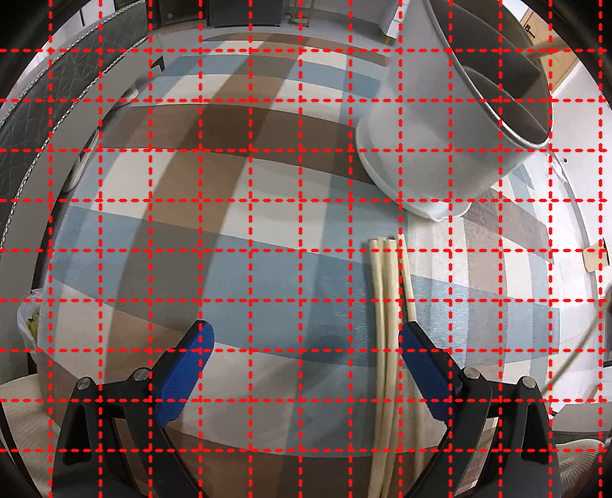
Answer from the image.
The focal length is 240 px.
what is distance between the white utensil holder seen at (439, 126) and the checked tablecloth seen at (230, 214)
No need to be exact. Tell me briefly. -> Roughly 0.13 m in a straight line.
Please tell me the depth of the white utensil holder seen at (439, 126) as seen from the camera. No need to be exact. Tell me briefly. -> Close to 0.09 m.
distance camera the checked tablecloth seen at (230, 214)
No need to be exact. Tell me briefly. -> It's 0.14 m away.
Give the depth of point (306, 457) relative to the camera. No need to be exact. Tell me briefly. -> It's roughly 0.11 m from the lens.
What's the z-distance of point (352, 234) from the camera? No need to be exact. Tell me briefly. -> Point (352, 234) sits about 0.15 m away.
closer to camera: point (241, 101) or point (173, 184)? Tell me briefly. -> Point (173, 184) is the nearer one.
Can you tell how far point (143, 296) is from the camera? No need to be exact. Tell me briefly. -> It's 0.12 m away.
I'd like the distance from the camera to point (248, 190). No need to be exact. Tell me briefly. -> Estimated at 0.15 m.
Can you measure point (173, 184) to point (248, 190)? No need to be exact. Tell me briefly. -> Estimated: 0.06 m.
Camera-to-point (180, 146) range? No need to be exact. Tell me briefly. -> Close to 0.15 m.
